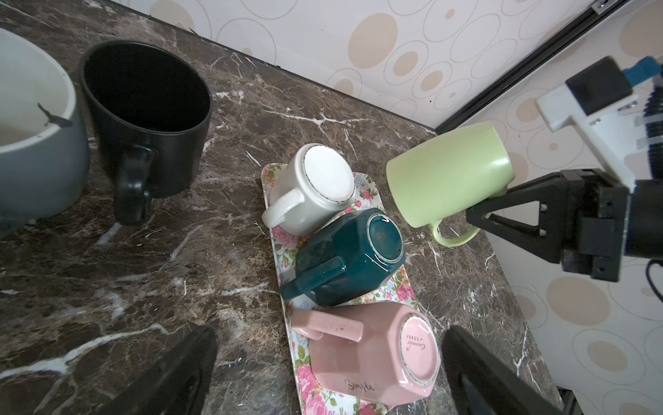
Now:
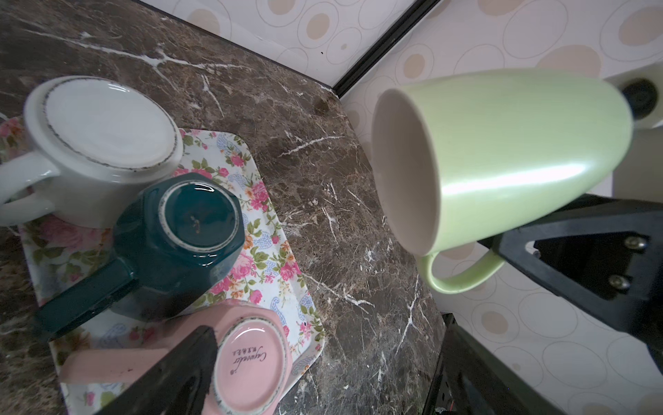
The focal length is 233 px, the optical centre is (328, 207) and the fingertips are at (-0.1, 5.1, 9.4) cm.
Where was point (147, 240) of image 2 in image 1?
[360, 248]
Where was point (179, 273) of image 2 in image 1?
[372, 273]
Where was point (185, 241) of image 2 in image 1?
[379, 253]
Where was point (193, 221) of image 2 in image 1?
[379, 240]
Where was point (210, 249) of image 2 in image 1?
[391, 261]
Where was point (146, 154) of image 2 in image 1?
[342, 192]
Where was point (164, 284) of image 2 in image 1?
[359, 279]
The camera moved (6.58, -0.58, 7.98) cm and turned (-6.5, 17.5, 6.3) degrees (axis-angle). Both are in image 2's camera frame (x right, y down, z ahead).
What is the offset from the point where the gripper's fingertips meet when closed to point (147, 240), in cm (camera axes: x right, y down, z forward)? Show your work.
Same point in image 1: (360, 248)
Lens distortion: small
With the camera's turn undone = (360, 248) rotated by (6.5, -17.5, -6.3) degrees = (291, 221)
Shift in x = 291 − 147 = 144 px
Pixels from centre = 291 − 328 = -37 px
Depth = (focal length × move right − pixels from centre × move ahead) / shift = (233 × 6.58 − (-37) × 7.98) / 144 = (1533.14 − (-295.26)) / 144 = 1828.4 / 144 = 12.7 cm
Right of the camera = (x − centre x) × depth / focal length = (147 − 328) × 12.7 / 233 = -9.9 cm
Down from the camera = (y − centre y) × depth / focal length = (240 − 207) × 12.7 / 233 = 1.8 cm
Offset = (right, down, depth) − fingertips = (-9.9, 1.8, 12.7) − (-0.1, 5.1, 9.4) = (-9.8, -3.3, 3.3) cm
Is that point where the fingertips would close? no
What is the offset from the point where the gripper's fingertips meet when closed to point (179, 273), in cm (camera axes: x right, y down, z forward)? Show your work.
Same point in image 1: (372, 273)
Lens distortion: small
With the camera's turn undone = (372, 273) rotated by (6.5, -17.5, -6.3) degrees = (305, 243)
Shift in x = 305 − 179 = 126 px
Pixels from centre = 305 − 328 = -23 px
Depth = (focal length × move right − pixels from centre × move ahead) / shift = (233 × 6.58 − (-23) × 7.98) / 126 = (1533.14 − (-183.54)) / 126 = 1716.68 / 126 = 13.6 cm
Right of the camera ≈ -8.7 cm
Down from the camera ≈ 3.6 cm
Offset = (right, down, depth) − fingertips = (-8.7, 3.6, 13.6) − (-0.1, 5.1, 9.4) = (-8.6, -1.5, 4.2) cm
Is that point where the fingertips would close? no
